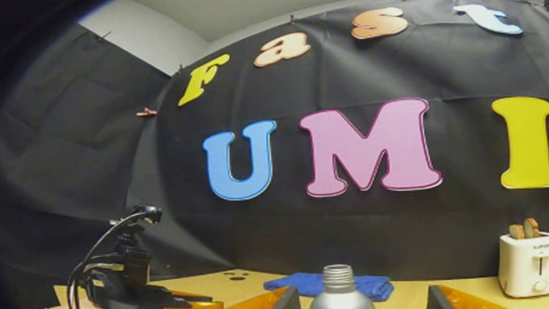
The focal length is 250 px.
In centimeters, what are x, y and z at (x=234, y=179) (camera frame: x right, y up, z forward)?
(-14.4, -9.0, 85.5)

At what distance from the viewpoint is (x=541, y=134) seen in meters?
0.330

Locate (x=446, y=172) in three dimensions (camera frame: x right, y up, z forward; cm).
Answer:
(40.8, -3.3, 48.2)

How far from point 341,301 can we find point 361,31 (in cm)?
84.6

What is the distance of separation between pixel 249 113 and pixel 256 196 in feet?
1.095

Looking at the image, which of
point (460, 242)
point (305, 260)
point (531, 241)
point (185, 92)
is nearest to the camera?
point (531, 241)

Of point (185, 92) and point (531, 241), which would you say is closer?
point (531, 241)

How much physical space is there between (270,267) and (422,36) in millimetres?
995

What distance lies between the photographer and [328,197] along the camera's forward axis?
653 mm

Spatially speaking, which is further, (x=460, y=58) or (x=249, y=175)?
(x=249, y=175)

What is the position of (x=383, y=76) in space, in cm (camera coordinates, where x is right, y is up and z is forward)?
(28.0, 27.2, 61.6)

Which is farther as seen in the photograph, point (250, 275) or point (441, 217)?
point (250, 275)

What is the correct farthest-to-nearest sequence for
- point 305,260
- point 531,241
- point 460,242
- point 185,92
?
point 185,92, point 305,260, point 460,242, point 531,241

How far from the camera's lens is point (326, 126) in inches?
26.96

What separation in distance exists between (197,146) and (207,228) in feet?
1.148

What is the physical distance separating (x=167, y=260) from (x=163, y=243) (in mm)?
78

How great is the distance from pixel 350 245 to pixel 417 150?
34.4cm

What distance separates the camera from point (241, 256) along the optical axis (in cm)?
81.2

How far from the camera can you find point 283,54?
847mm

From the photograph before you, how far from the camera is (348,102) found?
25.98 inches

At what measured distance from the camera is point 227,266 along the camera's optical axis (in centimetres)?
87.1

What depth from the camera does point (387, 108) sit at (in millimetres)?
593

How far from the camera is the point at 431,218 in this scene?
48.7 cm
